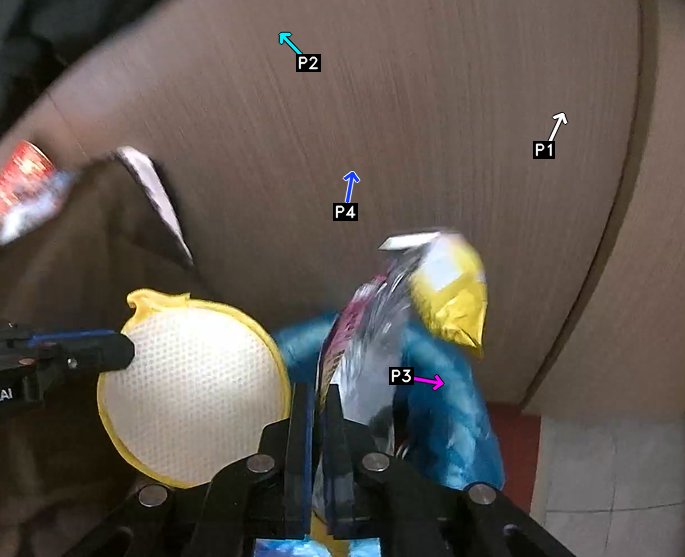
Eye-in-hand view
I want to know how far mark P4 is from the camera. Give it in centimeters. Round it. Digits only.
22
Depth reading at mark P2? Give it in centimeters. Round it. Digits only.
16
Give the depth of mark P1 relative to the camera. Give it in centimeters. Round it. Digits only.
15
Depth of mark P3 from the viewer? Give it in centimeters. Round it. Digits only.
27
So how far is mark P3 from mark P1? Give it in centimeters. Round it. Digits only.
22
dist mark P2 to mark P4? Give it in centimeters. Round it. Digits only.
10
